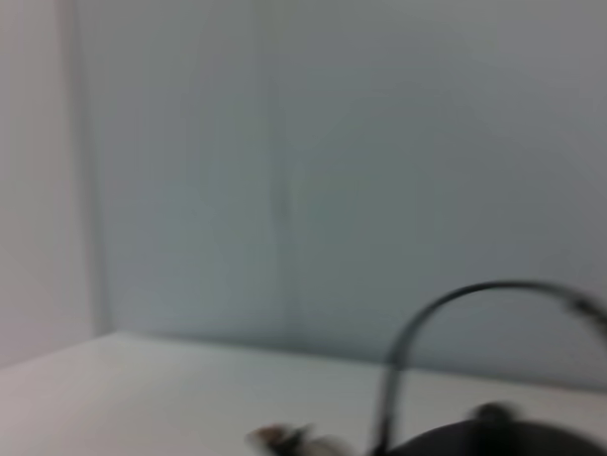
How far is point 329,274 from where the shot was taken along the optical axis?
2.279ft

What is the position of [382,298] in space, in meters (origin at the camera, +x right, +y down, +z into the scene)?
(0.086, 0.077, 0.646)

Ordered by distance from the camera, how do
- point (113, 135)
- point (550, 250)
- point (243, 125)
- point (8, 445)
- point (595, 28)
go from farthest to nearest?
point (113, 135) → point (243, 125) → point (8, 445) → point (550, 250) → point (595, 28)

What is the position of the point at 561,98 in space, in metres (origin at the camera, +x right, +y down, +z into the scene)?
(0.205, -0.103, 0.477)

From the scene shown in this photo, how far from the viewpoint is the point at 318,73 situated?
0.653 m

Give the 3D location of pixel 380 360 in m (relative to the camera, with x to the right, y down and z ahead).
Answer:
(0.086, 0.147, 0.664)

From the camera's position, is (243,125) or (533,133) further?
(243,125)

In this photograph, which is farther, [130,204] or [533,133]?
[130,204]

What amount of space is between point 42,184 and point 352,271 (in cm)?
51.2

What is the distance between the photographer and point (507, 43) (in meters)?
0.500

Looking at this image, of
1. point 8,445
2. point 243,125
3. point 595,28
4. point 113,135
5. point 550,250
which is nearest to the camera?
point 595,28

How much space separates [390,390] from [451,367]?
0.072 metres

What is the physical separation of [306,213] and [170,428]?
27.7 cm

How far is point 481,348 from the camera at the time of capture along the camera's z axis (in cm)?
57.2

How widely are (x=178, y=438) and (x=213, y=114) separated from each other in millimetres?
403

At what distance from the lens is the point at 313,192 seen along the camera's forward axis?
689mm

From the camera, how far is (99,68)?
891 millimetres

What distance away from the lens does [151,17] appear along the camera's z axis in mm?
804

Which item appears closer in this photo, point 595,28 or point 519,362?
point 595,28

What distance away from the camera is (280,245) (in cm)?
73.6

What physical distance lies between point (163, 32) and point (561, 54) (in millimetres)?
518

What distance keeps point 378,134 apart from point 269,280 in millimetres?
249

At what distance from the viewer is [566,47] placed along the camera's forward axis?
468mm
